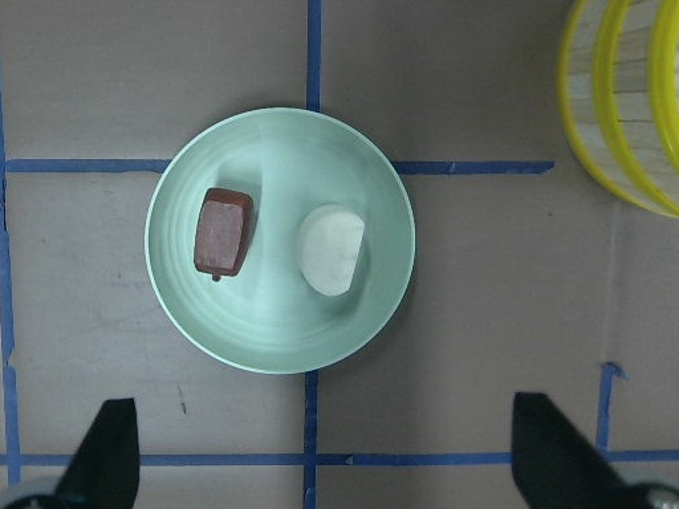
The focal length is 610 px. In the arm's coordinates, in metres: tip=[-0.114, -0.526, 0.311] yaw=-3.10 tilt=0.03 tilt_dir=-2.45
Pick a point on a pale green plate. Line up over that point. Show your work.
Pale green plate: at (259, 320)
Spot straight below the gripper: (281, 230)
Gap right in the picture ~ -0.019 m
Gap up in the picture ~ -0.070 m
Picture right, in the arm's axes = (cos(yaw), sin(yaw)) = (cos(-3.10), sin(-3.10)) = (-0.999, -0.042)
Picture up, in the arm's axes = (-sin(yaw), cos(yaw)) = (0.042, -0.999)
Move = gap right * picture right + gap up * picture up = -0.019 * (-0.999, -0.042) + (-0.070) * (0.042, -0.999) = (0.016, 0.071) m
New position = tip + move = (-0.114, -0.526) + (0.016, 0.071) = (-0.098, -0.455) m
Distance to move = sqrt(0.016**2 + 0.071**2) = 0.073 m
Lined up before moving (within 0.02 m)? 0.073 >= 0.02, so no
